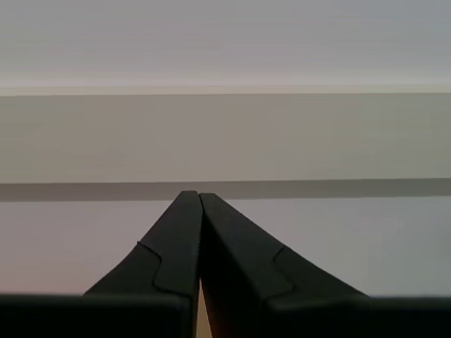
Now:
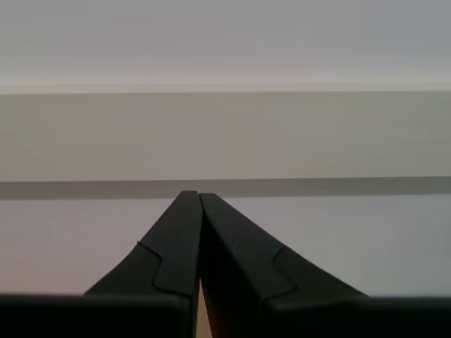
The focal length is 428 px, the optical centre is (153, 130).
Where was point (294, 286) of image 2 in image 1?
on the gripper
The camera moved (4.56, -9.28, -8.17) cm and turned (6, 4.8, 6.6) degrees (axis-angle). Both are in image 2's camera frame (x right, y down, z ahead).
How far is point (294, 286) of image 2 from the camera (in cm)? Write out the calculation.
Same point in image 1: it moves with the camera, so can't triangulate
Estimated depth ~ 5.6 cm
